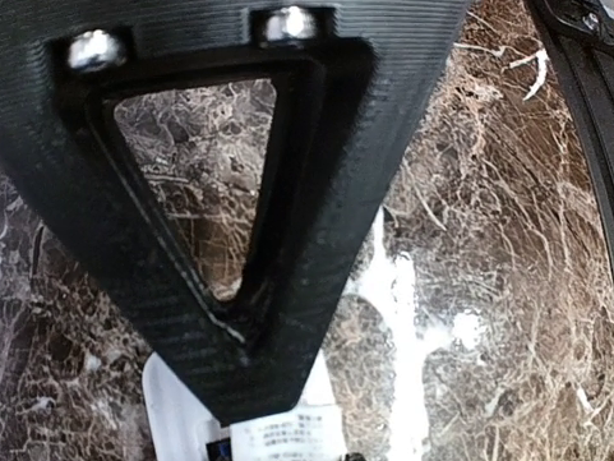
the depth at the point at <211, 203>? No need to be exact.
It's roughly 0.14 metres from the lens.
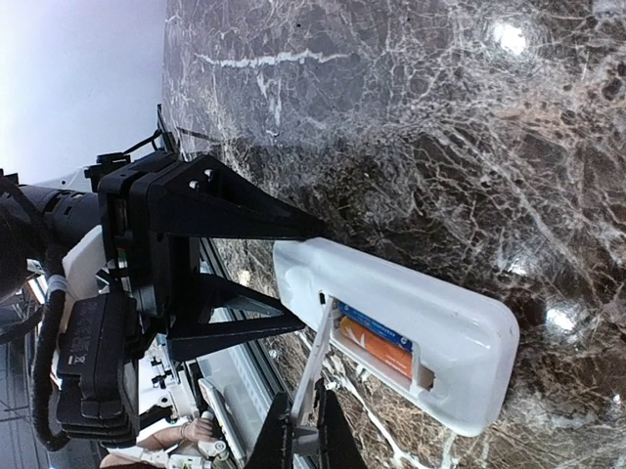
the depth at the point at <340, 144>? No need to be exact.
It's roughly 0.14 metres from the lens.
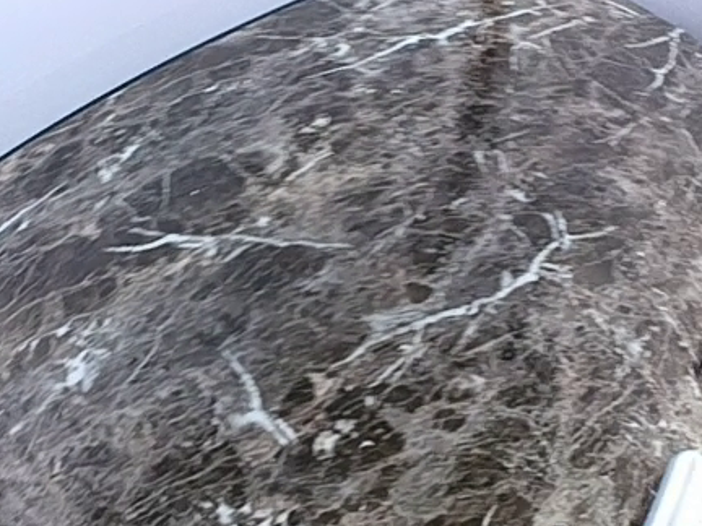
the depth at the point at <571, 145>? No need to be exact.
It's roughly 0.43 metres from the lens.
